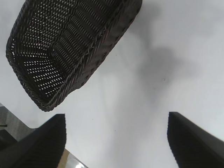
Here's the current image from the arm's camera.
Query: State how much farther from the camera point (75, 158) is than point (145, 78). (Unit: cm) Tell me briefly.
Result: 5.5 centimeters more distance.
Query: Is it point (56, 72) or point (143, 93) that's closer to the camera? Tell me briefly.
Result: Going with point (143, 93).
Query: Between point (120, 105) and point (99, 21), what's the distance? (Unit: cm) Tell me briefly.
Result: 17.2 centimeters
Query: Compute the depth of point (99, 21) in camera coordinates. (Unit: cm) Tell me briefly.
Result: Depth: 36.0 centimeters.
Query: how far is it point (56, 72) to point (143, 93)
(Unit: cm) Tell me briefly.
Result: About 19.4 centimeters, straight-line.
